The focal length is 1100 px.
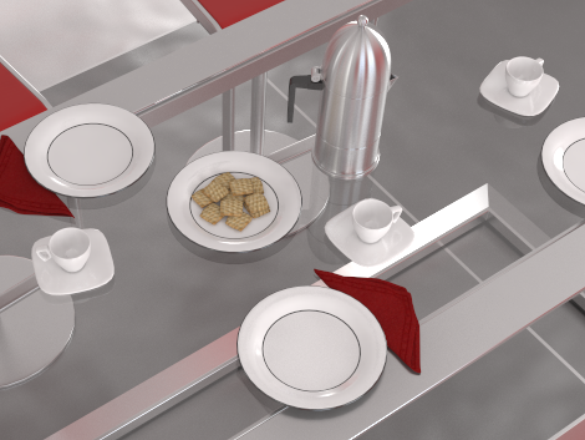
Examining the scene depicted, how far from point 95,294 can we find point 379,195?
49 cm

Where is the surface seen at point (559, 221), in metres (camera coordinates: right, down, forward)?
(0.42, 0.00, 1.78)

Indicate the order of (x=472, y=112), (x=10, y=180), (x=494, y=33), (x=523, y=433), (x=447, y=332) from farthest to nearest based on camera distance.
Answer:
1. (x=523, y=433)
2. (x=494, y=33)
3. (x=472, y=112)
4. (x=10, y=180)
5. (x=447, y=332)

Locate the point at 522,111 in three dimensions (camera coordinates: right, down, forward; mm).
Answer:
(388, -182, 1920)

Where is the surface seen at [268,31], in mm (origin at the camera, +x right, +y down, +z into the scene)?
(-46, -342, 2045)

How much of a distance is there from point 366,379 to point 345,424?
7 cm

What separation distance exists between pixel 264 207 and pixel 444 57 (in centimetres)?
49

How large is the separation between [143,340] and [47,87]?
195 centimetres

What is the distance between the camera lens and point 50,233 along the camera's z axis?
171 centimetres

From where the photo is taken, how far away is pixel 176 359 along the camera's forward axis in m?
1.57

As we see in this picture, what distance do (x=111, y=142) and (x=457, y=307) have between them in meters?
0.63

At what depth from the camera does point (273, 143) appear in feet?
6.10

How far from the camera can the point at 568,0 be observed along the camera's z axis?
2140 millimetres

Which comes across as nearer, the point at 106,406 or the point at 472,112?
the point at 106,406

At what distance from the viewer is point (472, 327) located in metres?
1.64

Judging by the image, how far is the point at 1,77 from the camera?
7.59 ft

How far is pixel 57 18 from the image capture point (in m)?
3.59

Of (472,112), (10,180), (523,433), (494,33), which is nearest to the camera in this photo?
(10,180)

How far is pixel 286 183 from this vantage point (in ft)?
5.86

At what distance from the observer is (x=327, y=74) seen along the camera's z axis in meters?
1.68

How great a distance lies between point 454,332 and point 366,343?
13 cm

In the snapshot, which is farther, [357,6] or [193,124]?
[357,6]

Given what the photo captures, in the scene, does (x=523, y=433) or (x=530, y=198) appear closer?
(x=530, y=198)
